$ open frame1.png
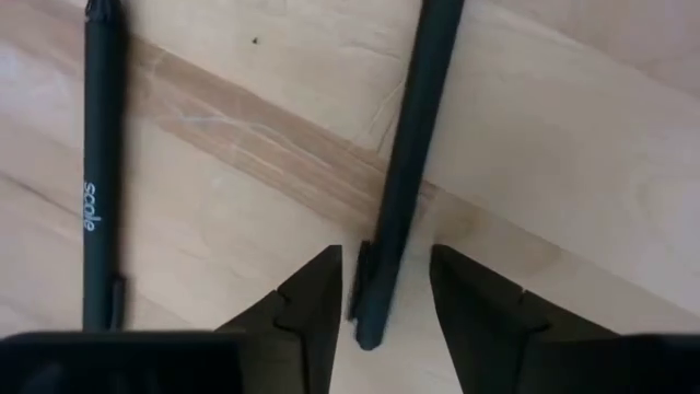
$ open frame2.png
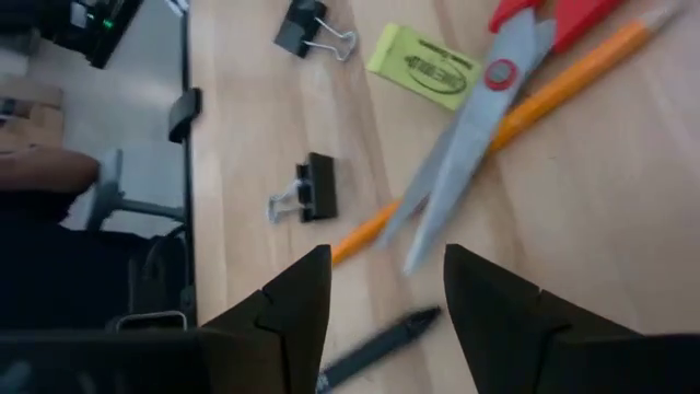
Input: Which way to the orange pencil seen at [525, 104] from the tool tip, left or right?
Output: Right
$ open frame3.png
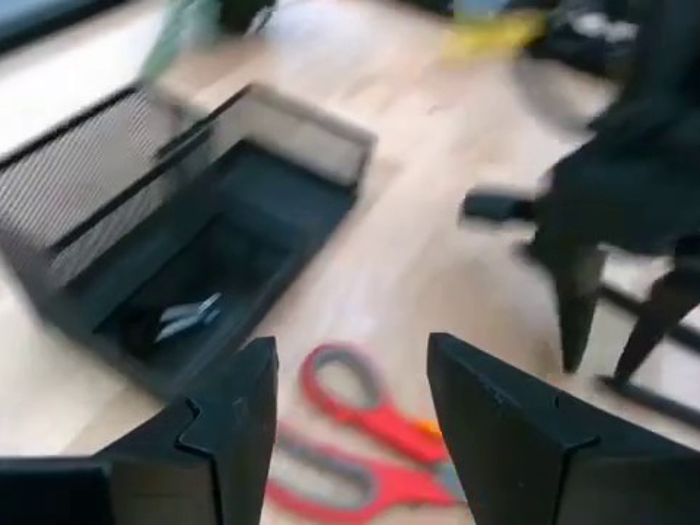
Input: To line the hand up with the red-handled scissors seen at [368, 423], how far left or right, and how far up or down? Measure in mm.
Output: Right by 22 mm and down by 105 mm
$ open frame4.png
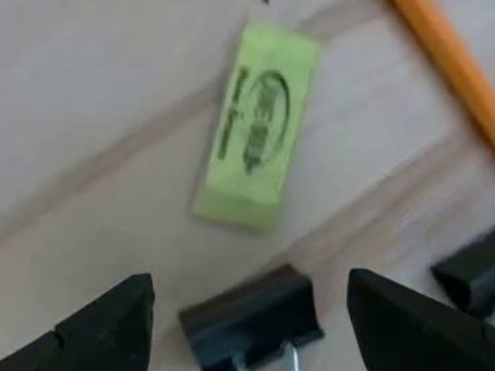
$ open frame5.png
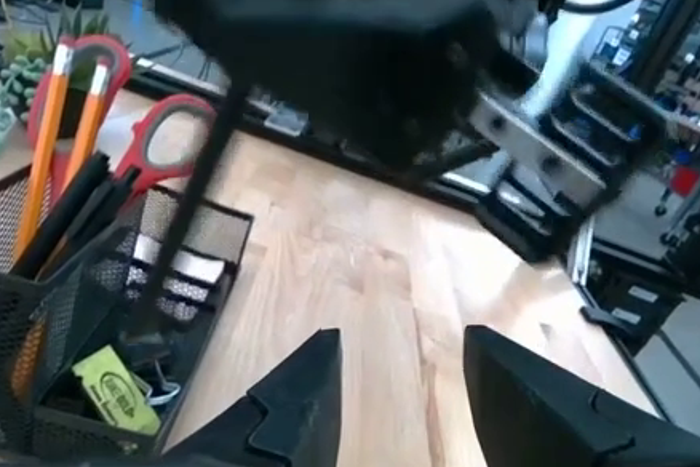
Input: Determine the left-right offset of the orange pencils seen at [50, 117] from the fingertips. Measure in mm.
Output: Left by 146 mm
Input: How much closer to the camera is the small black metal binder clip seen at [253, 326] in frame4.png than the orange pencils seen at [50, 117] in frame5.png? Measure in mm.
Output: 125 mm
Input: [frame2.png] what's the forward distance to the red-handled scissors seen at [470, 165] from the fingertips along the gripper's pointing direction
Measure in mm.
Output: 29 mm
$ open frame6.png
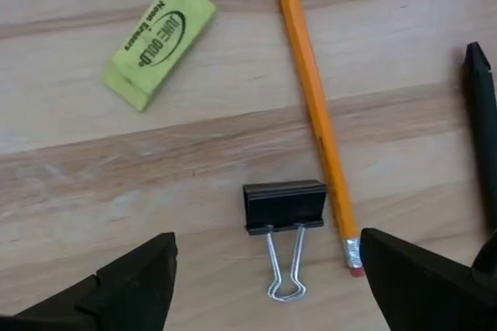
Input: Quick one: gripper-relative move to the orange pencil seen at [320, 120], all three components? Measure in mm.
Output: Right by 23 mm, up by 35 mm and forward by 34 mm
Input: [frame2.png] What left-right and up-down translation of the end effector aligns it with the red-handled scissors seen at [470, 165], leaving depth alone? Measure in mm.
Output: Right by 33 mm and up by 22 mm
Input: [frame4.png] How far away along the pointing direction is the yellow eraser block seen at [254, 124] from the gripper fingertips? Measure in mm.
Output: 11 mm
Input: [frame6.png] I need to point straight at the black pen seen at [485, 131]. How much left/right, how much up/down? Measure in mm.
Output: Right by 97 mm and up by 29 mm
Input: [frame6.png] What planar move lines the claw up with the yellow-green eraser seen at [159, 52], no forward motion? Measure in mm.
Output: Left by 39 mm and up by 60 mm
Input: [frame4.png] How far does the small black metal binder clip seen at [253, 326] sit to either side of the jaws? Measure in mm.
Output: Right by 1 mm
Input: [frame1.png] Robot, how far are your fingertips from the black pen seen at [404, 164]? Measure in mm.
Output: 31 mm
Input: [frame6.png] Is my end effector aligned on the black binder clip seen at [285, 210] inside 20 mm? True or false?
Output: True
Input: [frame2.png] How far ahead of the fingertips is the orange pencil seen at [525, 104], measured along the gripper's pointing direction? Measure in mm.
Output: 28 mm
